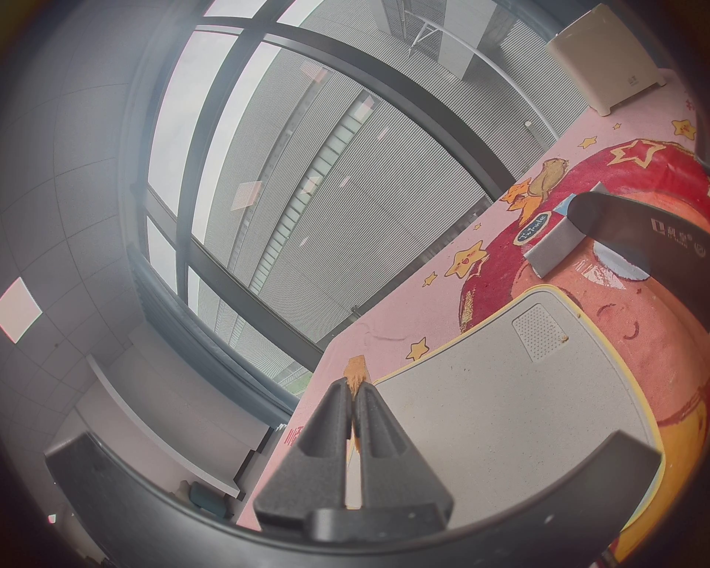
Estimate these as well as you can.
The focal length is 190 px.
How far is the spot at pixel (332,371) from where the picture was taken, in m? 0.434
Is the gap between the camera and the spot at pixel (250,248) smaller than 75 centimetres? no
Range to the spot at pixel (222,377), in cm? 159.5
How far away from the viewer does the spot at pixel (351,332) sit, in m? 0.532
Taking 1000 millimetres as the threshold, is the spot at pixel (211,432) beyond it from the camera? yes
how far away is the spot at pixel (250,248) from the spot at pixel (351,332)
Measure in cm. 90.5
